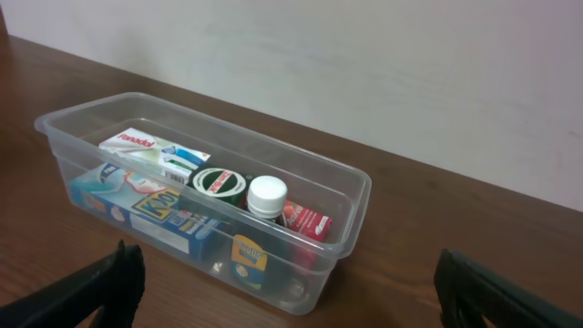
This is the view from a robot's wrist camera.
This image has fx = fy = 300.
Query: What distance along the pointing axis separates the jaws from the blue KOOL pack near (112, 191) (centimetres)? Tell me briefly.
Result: Still 17.9 centimeters.
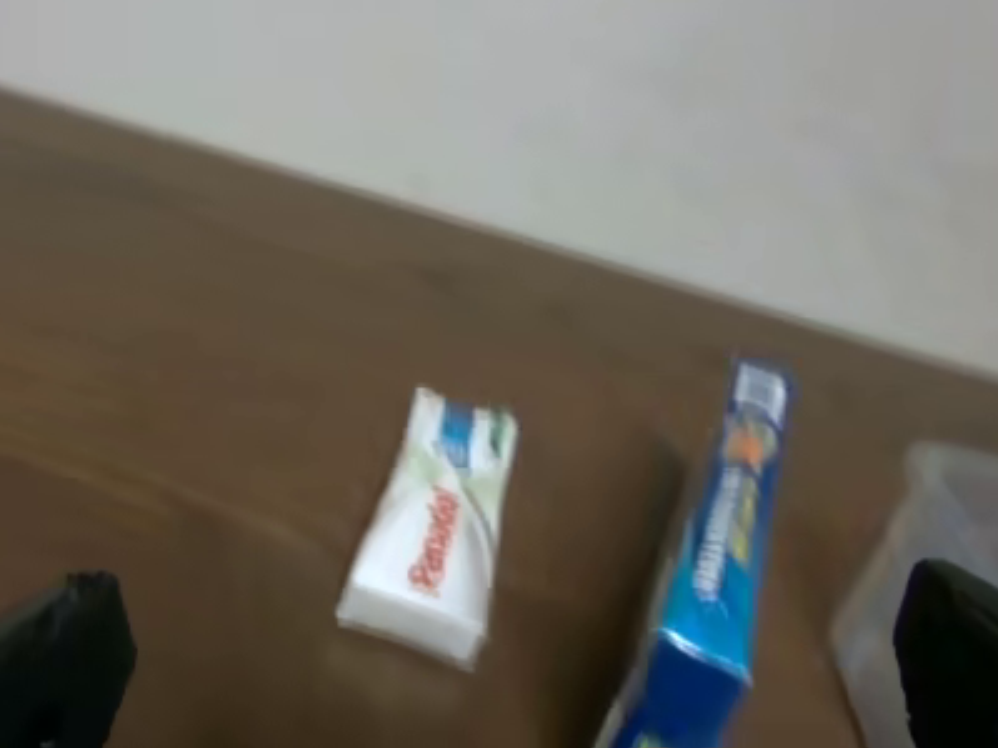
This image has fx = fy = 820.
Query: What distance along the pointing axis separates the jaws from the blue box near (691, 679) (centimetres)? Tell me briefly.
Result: Still 7.2 centimeters.
